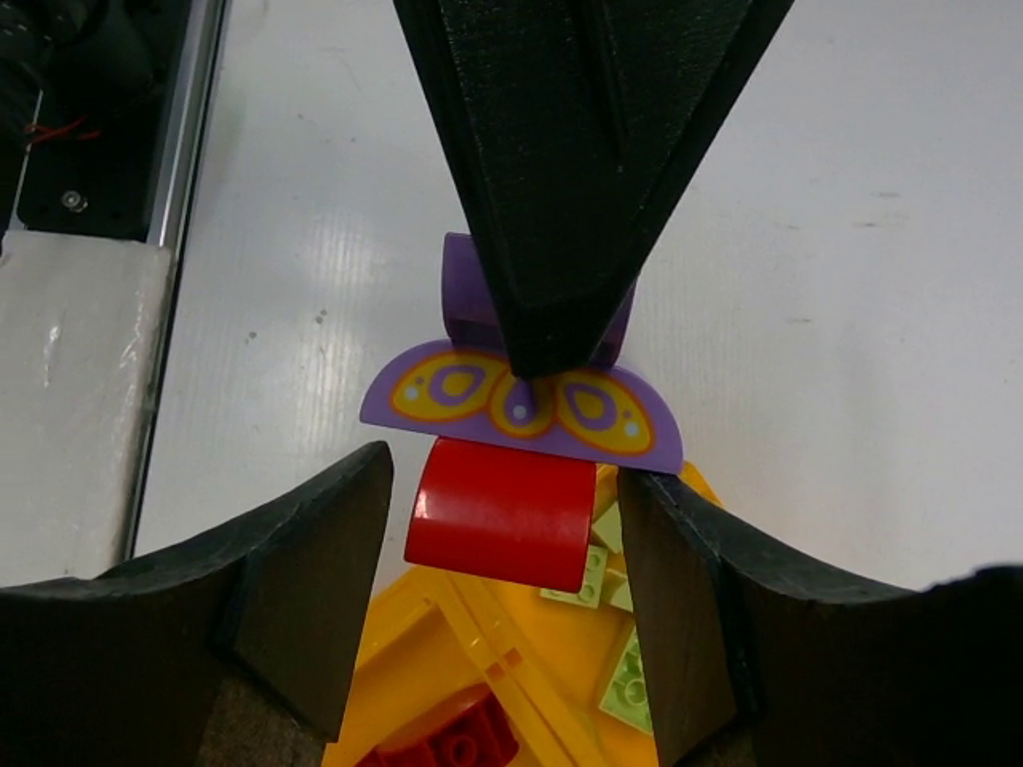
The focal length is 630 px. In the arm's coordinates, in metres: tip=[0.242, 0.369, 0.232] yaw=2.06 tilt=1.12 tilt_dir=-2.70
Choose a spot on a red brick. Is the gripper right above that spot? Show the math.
Red brick: pixel (496, 515)
Going straight down, the gripper lands at: (501, 458)
Gap right in the image ≈ -0.004 m
Gap up in the image ≈ -0.015 m
Image right, in the arm's axes = (cos(yaw), sin(yaw)) = (cos(2.06), sin(2.06)) = (-0.470, 0.883)
Image up, in the arm's axes = (-sin(yaw), cos(yaw)) = (-0.883, -0.470)
Move = gap right × image right + gap up × image up = -0.004 × (-0.470, 0.883) + (-0.015) × (-0.883, -0.470) = (0.015, 0.004) m
New position = tip + move = (0.242, 0.369) + (0.015, 0.004) = (0.257, 0.373) m
Length of the move = √(0.015² + 0.004²) = 0.016 m
Lined up (within 0.02 m)? 0.016 < 0.02, so yes
